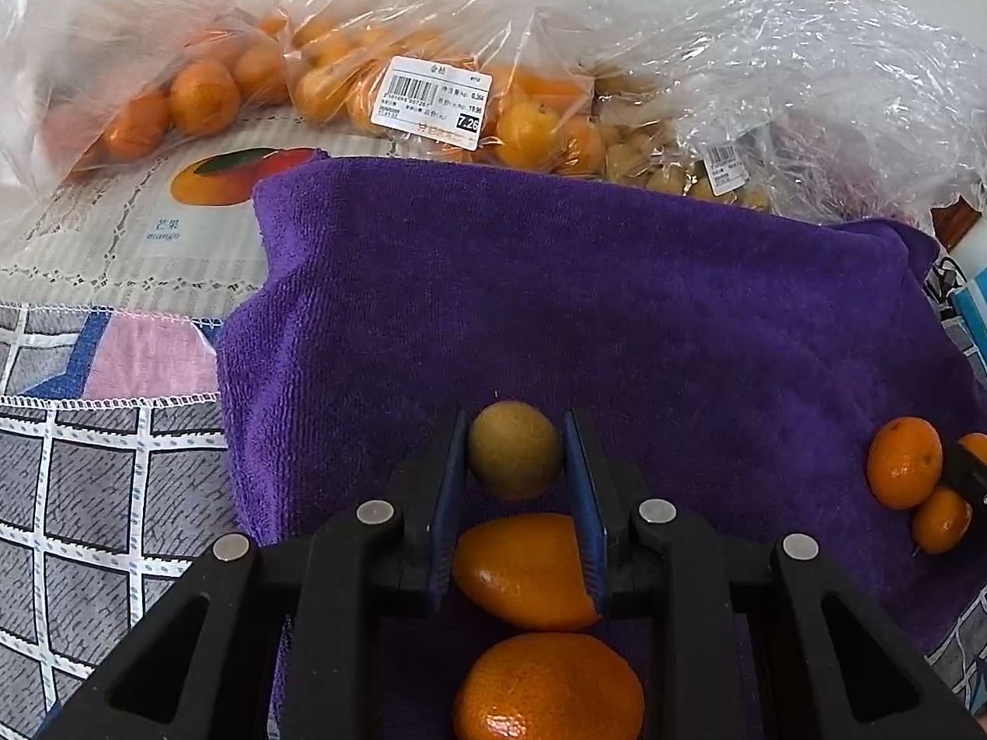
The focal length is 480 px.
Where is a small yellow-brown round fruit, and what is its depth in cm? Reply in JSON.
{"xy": [515, 450], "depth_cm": 10.2}
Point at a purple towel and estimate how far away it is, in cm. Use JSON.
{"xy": [601, 305], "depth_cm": 18.3}
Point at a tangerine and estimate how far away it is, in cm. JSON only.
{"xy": [550, 701], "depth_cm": 6.9}
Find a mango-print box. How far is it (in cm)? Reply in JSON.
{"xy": [158, 219], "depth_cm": 16.1}
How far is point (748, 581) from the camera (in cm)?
6.1
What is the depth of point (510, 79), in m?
0.201
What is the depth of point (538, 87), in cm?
21.3
